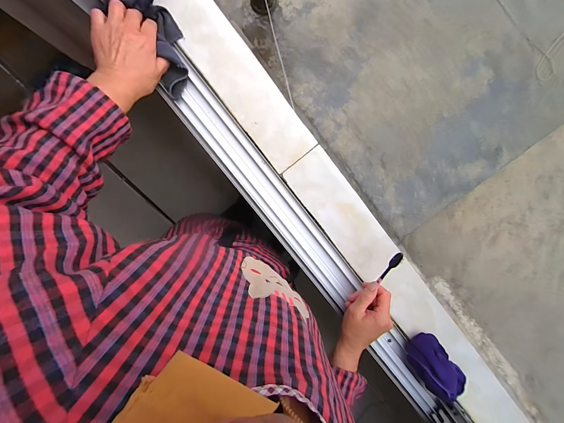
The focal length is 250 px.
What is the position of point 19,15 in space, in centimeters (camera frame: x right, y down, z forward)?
(-75.0, -56.0, 71.2)

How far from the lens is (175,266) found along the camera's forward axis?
23.5cm

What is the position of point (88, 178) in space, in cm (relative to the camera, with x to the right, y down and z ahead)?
(-24.8, -4.2, 31.9)

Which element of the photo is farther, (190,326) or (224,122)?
(224,122)

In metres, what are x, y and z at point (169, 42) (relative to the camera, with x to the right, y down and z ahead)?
(-0.196, -0.294, 0.434)

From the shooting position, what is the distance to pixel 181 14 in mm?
432

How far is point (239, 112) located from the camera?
17.83 inches

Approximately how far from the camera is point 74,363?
5.98 inches

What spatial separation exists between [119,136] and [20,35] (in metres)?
1.270

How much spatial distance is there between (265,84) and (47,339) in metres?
0.439

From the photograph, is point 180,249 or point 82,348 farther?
point 180,249

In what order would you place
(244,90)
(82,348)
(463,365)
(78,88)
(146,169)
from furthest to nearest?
(146,169), (463,365), (244,90), (78,88), (82,348)

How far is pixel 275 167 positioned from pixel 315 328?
0.280 m

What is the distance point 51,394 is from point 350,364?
1.380 feet

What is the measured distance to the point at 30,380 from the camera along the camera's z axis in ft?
0.446

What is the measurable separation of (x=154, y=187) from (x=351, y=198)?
134.7 centimetres

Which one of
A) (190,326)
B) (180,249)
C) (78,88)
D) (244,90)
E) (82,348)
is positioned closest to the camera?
(82,348)

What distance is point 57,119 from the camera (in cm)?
28.5

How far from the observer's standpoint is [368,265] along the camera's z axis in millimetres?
490

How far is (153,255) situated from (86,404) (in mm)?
112

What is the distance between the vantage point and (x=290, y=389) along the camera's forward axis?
0.191m

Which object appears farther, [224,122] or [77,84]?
[224,122]

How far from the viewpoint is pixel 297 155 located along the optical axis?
46.4 centimetres
